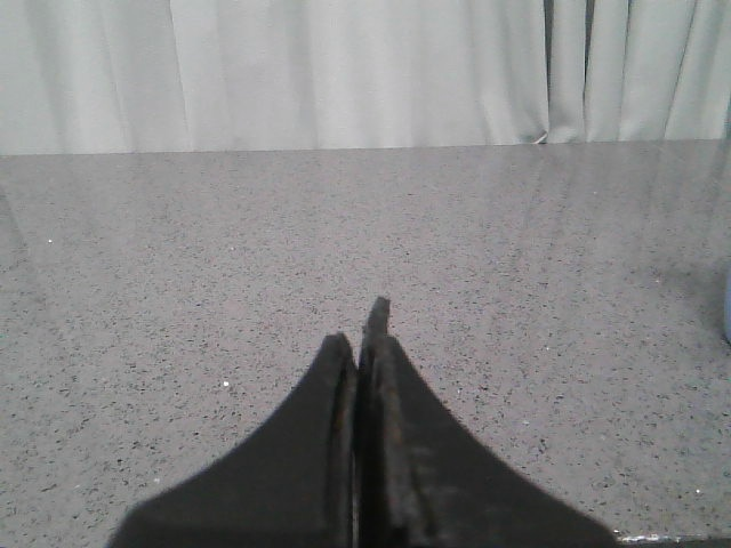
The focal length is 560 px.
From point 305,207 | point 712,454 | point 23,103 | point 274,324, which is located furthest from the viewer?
point 23,103

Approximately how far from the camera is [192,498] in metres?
0.061

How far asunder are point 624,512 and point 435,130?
0.631 meters

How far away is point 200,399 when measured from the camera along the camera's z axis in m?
0.365

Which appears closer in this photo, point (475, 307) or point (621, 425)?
point (621, 425)

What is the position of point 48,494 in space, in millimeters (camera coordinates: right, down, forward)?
(-170, 132, 302)

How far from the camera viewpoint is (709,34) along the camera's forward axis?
2.573ft

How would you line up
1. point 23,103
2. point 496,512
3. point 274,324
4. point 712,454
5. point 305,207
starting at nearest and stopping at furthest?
1. point 496,512
2. point 712,454
3. point 274,324
4. point 305,207
5. point 23,103

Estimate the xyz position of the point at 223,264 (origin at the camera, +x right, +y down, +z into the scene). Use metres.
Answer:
(-0.134, 0.015, 0.525)

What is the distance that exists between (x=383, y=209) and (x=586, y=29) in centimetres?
41.4

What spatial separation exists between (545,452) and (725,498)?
3.57 inches

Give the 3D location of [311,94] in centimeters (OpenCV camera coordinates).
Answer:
(-7.9, -22.2, 80.7)

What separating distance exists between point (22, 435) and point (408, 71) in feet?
2.098

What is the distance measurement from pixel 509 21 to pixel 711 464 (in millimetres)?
629

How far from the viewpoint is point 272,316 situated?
1.469ft

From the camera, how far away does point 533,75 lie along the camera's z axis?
2.605ft

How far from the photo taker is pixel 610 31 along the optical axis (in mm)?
779

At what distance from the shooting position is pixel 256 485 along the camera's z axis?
65mm

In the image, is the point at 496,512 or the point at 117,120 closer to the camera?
the point at 496,512

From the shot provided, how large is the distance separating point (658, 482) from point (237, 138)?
690 mm

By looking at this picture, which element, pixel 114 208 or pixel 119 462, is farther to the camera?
pixel 114 208

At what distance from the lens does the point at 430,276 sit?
50.0 centimetres

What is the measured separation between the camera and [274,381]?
1.244ft
